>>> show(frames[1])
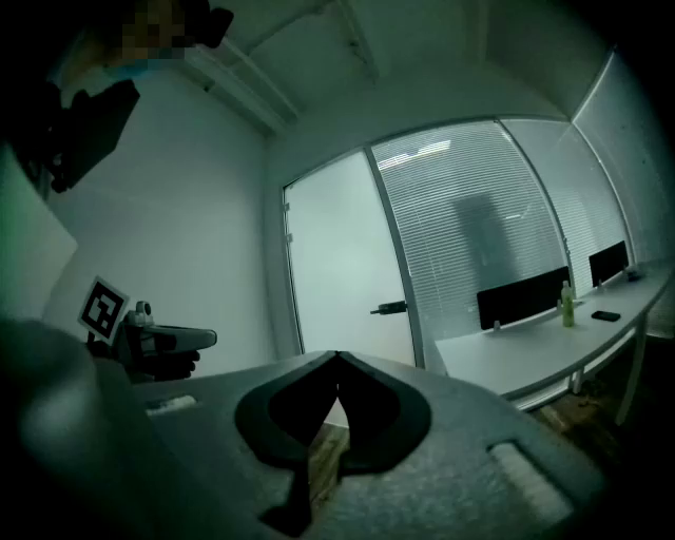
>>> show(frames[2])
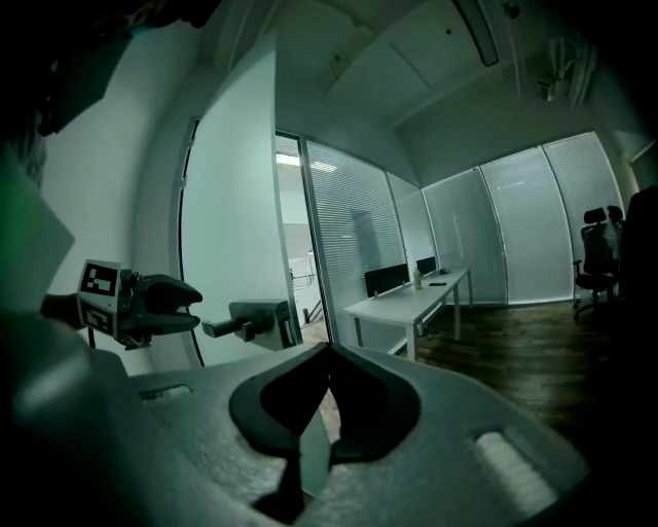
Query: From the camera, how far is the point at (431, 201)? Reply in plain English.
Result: Roughly 241.2 centimeters from the viewpoint.
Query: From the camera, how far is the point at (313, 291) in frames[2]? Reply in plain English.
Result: Roughly 294.3 centimeters from the viewpoint.
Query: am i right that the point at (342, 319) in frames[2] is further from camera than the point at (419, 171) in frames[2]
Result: no
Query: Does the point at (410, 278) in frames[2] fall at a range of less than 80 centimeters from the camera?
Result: no
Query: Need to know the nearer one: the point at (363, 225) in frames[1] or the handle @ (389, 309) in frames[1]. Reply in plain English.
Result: That's the handle @ (389, 309) in frames[1].
